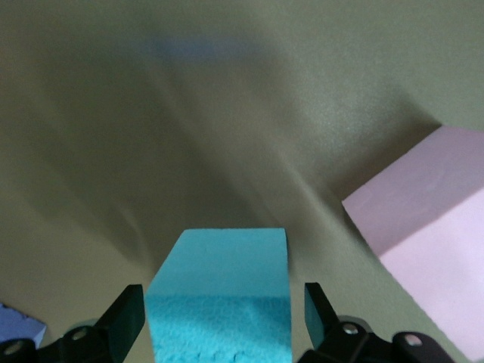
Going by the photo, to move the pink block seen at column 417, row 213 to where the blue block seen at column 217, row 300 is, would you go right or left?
Left
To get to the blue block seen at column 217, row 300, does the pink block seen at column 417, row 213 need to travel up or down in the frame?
Down
